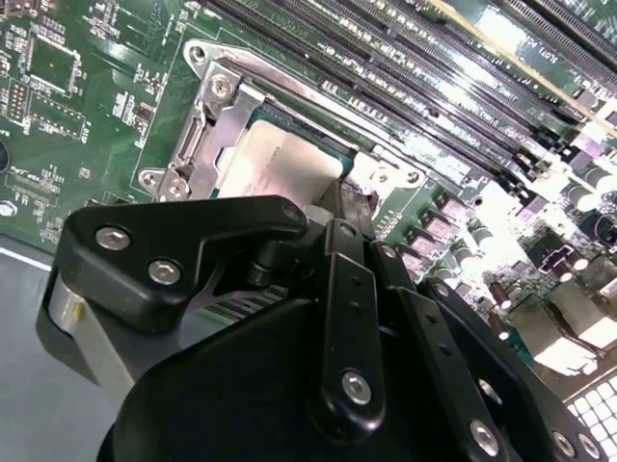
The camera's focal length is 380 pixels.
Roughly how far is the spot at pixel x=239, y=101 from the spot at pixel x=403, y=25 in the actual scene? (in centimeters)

6.2 cm

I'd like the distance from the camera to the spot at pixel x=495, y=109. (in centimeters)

14.1 cm

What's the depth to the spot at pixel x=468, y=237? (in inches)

6.8 in

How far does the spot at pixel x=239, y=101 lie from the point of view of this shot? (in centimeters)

13.7 cm

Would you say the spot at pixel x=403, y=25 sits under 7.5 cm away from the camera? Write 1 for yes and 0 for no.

0

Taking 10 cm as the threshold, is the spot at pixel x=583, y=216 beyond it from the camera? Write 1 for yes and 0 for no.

1

